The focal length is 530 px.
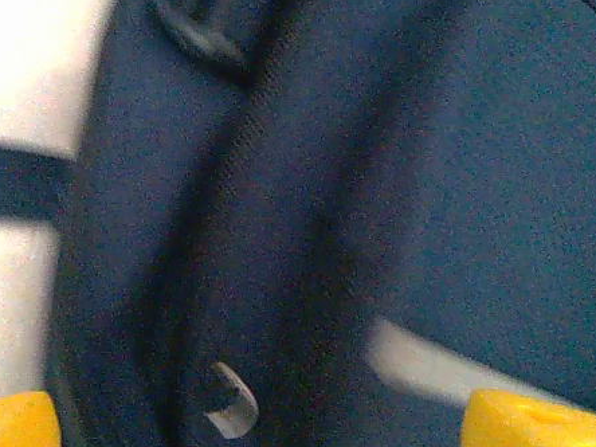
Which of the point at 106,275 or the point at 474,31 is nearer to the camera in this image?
the point at 106,275

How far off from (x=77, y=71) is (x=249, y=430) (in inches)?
5.03

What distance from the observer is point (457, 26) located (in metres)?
0.20

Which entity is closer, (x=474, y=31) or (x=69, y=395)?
(x=69, y=395)

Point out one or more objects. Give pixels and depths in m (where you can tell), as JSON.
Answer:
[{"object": "dark buckle", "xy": [212, 2], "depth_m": 0.162}, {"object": "backpack", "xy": [491, 142]}]

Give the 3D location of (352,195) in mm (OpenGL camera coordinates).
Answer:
(17, 9, -169)

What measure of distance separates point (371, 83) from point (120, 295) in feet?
0.34

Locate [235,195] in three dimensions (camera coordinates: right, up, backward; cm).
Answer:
(-1.8, 0.8, -14.9)

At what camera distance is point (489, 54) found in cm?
20.1

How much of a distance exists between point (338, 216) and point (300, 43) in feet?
0.18

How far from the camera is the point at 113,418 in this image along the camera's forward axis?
0.448ft

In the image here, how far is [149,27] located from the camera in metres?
0.16

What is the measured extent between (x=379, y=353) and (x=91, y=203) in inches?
3.74

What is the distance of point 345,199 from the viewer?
0.17m

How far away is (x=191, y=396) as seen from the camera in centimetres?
14.4

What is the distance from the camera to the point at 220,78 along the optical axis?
16.5 cm

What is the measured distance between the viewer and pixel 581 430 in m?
0.08
